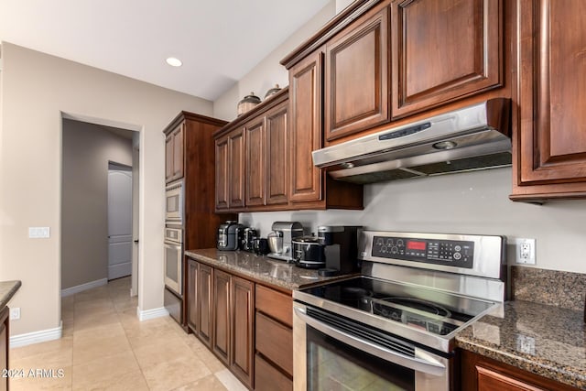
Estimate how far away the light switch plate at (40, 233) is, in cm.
295.2
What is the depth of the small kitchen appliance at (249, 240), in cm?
297.5
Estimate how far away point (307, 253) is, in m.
1.938
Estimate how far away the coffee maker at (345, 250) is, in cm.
181.6
